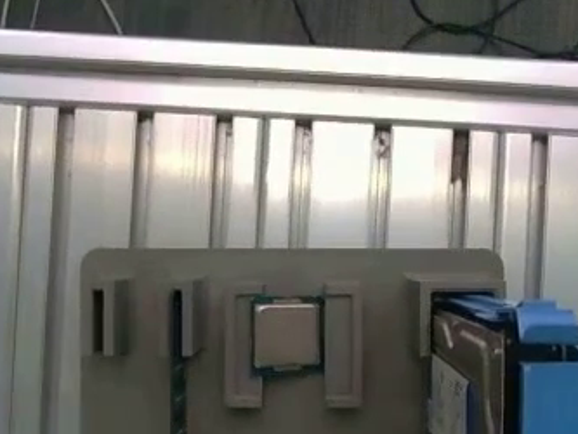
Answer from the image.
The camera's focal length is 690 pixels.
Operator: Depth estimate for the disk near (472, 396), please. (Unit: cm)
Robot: Depth: 21.7cm.
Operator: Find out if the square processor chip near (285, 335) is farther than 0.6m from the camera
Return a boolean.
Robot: false
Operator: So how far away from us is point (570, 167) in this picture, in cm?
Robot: Its depth is about 34.4cm.
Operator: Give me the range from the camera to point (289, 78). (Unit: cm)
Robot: It's 35.5cm away.
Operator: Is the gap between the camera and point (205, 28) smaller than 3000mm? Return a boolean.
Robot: true
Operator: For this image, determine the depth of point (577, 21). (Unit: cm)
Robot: 119.1cm, roughly.
